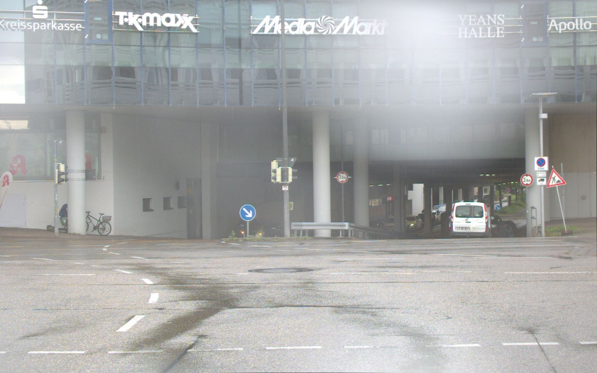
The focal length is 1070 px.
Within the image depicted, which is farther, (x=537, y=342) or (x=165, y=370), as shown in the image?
(x=537, y=342)

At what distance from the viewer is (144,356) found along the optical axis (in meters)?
9.39

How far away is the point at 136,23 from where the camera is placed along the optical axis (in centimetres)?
4491

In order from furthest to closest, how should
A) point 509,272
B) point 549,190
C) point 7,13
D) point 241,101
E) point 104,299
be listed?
point 549,190
point 241,101
point 7,13
point 509,272
point 104,299

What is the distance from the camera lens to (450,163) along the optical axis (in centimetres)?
6702

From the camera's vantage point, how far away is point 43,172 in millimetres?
48688

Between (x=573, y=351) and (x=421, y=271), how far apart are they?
376 inches

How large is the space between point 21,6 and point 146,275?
89.3 feet

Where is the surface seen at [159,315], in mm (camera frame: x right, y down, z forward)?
(-1624, 1576, 12670)

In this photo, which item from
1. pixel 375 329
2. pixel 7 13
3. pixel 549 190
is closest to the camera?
pixel 375 329

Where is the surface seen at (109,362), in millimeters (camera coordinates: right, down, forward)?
(-1591, 1526, 9077)

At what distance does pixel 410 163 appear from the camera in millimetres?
66825

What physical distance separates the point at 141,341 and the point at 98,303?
3707 mm

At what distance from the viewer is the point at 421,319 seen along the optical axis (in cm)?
1179

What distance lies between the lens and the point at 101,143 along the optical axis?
49.7 m

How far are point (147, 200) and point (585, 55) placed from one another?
71.3 ft

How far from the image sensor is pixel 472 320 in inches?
459

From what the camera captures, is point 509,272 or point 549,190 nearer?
point 509,272

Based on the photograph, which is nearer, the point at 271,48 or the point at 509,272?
the point at 509,272

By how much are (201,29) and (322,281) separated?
2961 centimetres

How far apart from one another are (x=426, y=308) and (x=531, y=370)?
459 cm

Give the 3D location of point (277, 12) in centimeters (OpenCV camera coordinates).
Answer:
(-82, -742, 4664)

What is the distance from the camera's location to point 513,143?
55954mm
